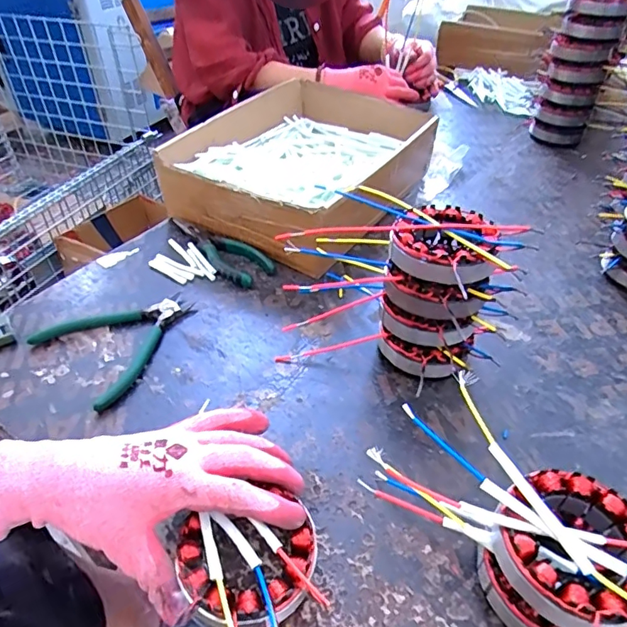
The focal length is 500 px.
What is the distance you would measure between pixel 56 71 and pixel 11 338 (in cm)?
111.8

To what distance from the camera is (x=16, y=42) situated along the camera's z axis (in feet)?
4.10

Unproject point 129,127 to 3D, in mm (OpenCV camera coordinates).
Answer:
(-493, -498, 1340)

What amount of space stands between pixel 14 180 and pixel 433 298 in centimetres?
175.6

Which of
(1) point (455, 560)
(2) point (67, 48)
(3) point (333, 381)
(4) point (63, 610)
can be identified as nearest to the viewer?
(1) point (455, 560)

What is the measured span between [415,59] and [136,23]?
2.141 ft

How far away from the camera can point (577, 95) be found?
78.6 centimetres

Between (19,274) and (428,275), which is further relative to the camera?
(19,274)

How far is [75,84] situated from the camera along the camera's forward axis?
1303 millimetres

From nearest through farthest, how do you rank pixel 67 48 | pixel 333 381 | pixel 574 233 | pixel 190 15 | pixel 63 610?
pixel 333 381, pixel 63 610, pixel 574 233, pixel 190 15, pixel 67 48

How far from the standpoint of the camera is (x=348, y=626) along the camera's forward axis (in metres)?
0.31

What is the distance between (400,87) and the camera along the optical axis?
877 mm

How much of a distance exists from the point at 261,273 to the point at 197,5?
23.45 inches

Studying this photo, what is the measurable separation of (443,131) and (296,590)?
768 mm

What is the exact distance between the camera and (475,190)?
28.44 inches

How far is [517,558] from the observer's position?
0.28 metres

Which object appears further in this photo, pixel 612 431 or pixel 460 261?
pixel 612 431

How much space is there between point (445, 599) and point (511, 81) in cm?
101.0

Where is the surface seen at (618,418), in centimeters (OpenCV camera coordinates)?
(26.1, 9.0, 42.8)

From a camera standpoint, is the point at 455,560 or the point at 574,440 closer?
the point at 455,560

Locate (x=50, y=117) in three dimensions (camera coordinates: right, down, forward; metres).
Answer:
(-0.749, -0.559, 1.423)

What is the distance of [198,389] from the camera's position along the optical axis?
438 millimetres

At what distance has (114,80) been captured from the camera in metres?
1.25
